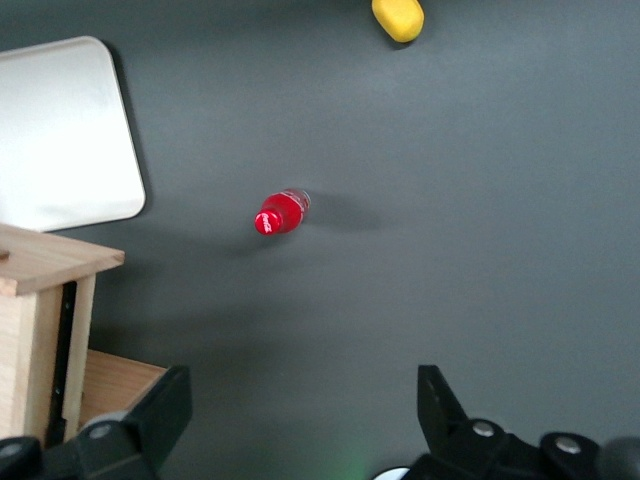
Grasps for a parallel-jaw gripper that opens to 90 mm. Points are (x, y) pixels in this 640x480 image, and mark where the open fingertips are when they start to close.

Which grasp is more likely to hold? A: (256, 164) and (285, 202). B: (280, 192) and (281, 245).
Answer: B

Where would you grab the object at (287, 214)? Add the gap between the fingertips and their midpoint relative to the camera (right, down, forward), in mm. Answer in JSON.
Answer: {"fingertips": [[261, 198], [290, 235]], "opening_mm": 53, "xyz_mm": [-55, -26, 436]}

